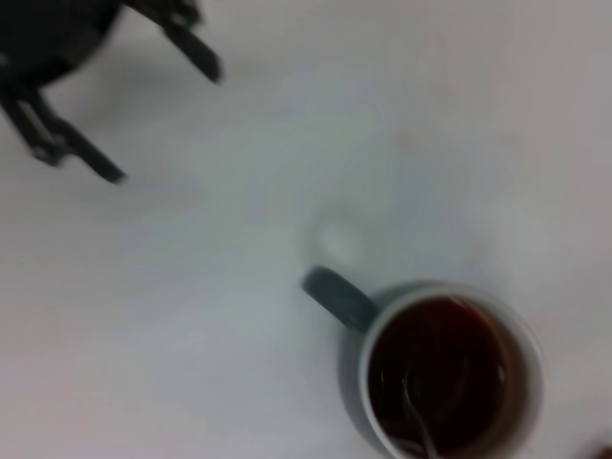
What is the depth value of point (73, 90)? (in mm)
Approximately 356 mm
cup visible?
Yes
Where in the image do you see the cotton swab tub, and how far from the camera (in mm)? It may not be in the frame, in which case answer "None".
None
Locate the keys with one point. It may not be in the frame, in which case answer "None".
None
